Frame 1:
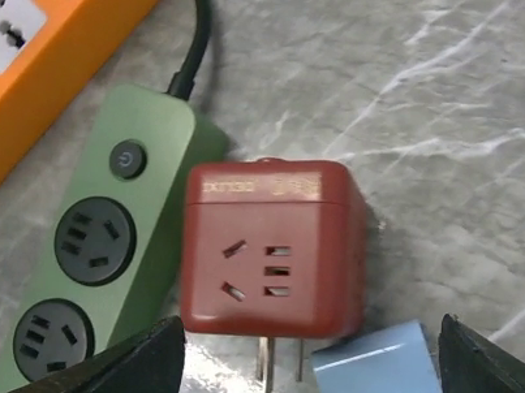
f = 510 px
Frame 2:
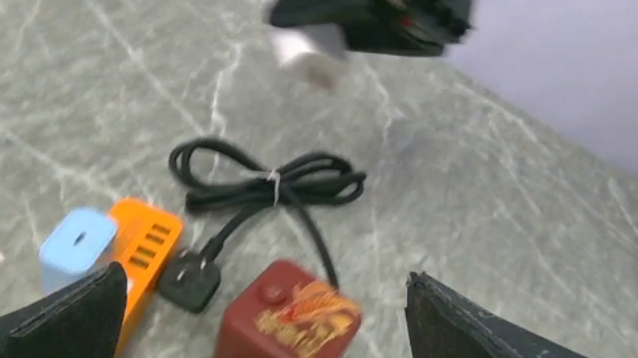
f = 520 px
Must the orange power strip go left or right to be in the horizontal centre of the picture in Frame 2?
right
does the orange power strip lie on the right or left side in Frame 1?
left
